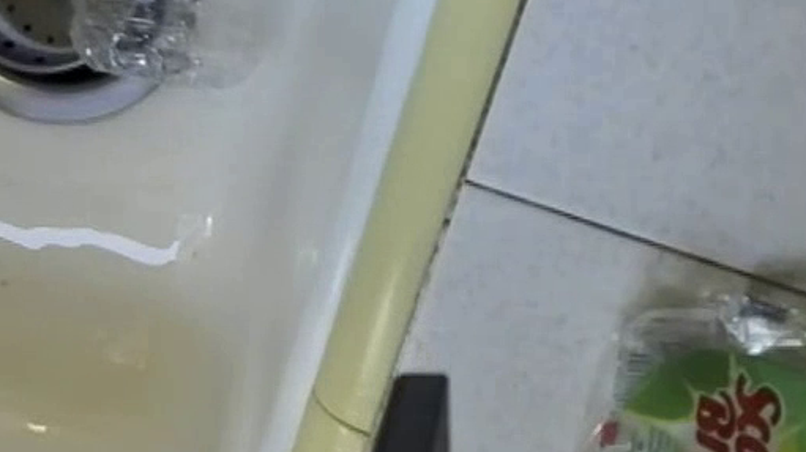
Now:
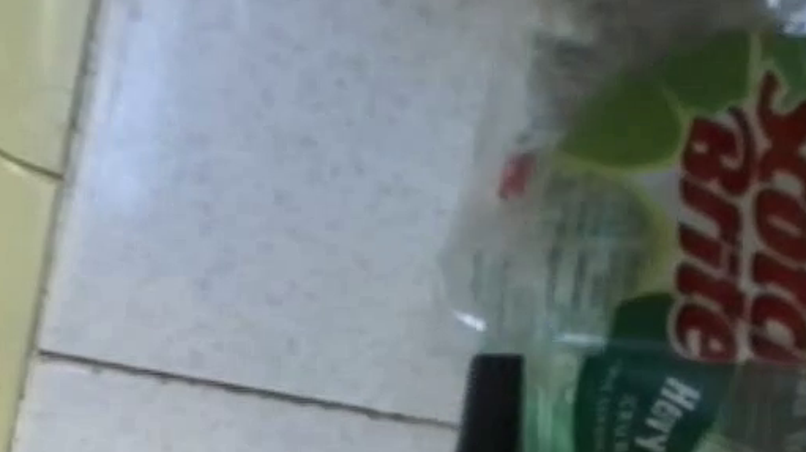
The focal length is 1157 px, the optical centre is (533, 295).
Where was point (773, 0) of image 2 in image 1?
[740, 337]
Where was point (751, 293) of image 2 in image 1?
out of view
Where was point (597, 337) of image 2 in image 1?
out of view
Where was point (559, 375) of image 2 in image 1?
out of view
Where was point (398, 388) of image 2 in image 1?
out of view
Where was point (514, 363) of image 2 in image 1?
on the gripper
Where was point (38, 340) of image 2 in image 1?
out of view
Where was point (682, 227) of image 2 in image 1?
out of view
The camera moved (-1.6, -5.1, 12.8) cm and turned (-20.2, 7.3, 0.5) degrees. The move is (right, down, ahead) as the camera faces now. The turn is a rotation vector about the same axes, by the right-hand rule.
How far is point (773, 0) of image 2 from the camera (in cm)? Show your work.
In image 1: (740, 337)
Lens distortion: small
Without the rotation = (740, 337) rotated by (20.2, -7.3, -0.5) degrees = (594, -83)
Disparity in x = 594 - 773 = -179 px
Pixels from centre = 594 - 533 = 61 px
Depth = (focal length * move right - pixels from centre * move ahead) / disparity = (1157 * (-1.6) - 61 * 12.8) / (-179) = (-1851.2 - 780.8) / (-179) = -2632 / (-179) = 14.7 cm
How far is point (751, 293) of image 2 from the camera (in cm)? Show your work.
In image 1: out of view, so can't triangulate
Depth: about 14.8 cm
